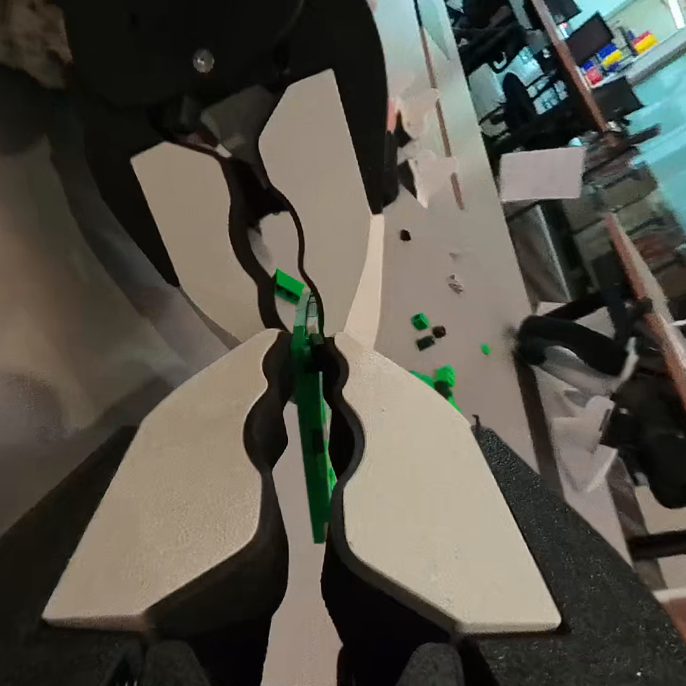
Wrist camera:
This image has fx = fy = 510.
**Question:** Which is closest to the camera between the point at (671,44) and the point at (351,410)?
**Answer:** The point at (351,410)

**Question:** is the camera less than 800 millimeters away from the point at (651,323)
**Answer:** No

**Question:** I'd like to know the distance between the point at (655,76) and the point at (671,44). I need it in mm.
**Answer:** Around 258 millimeters

